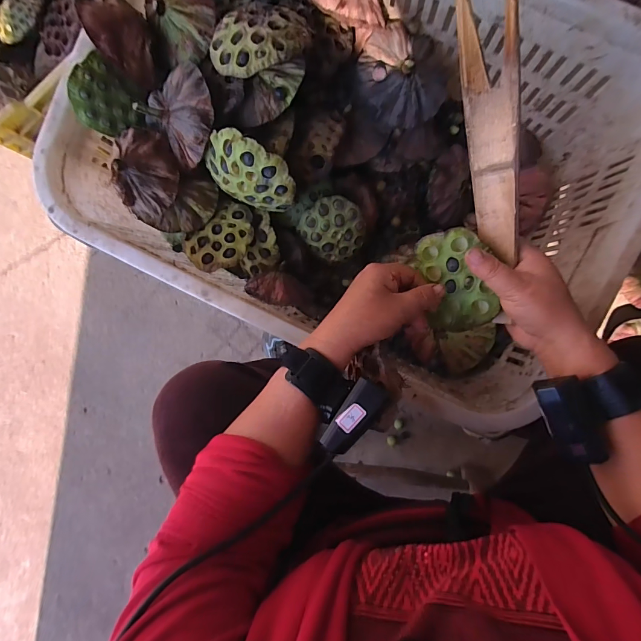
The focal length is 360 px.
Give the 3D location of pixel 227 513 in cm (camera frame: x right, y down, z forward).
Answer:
(-7.2, 14.9, 28.0)

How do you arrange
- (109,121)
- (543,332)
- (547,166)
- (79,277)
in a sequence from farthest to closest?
(79,277) > (547,166) > (109,121) > (543,332)

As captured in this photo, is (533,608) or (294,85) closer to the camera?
(533,608)

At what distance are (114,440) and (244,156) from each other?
2.524 feet

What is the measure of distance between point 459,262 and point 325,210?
234 millimetres

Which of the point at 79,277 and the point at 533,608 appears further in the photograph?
the point at 79,277

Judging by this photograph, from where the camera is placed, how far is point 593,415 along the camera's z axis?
0.981ft

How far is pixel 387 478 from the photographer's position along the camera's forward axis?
2.483 feet

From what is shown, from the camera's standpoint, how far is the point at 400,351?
1.929 ft

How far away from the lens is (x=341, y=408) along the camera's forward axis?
31.0cm

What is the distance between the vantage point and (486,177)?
0.34 meters

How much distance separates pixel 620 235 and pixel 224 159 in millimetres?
469

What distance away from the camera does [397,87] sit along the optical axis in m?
0.50

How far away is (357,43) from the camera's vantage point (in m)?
0.53

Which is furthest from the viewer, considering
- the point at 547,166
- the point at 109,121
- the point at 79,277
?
the point at 79,277

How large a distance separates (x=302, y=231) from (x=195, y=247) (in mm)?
157

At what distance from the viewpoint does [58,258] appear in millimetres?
860

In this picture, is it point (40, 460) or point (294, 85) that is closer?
point (294, 85)

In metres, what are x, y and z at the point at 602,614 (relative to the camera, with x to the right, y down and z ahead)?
(0.153, 0.159, 0.196)

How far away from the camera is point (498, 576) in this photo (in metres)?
0.23

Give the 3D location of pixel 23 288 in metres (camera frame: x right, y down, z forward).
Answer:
(-0.718, -0.077, 0.875)

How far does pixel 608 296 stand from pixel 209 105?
0.51 meters

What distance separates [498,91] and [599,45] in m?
0.23
